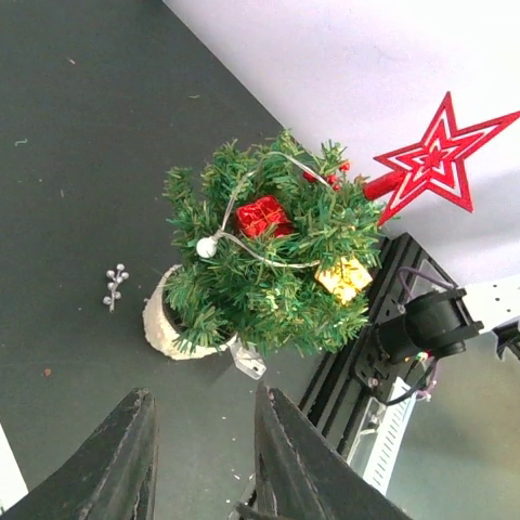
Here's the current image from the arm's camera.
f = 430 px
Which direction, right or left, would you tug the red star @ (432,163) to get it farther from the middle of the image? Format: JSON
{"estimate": "right"}
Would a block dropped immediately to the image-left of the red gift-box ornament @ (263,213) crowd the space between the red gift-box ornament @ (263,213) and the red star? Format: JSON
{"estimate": "no"}
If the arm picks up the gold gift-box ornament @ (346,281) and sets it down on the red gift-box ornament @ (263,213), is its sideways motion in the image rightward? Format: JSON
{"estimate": "no"}
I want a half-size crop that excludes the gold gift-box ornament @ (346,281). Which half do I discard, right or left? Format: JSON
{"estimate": "right"}
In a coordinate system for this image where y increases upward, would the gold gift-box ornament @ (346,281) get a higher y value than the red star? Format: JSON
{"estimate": "no"}
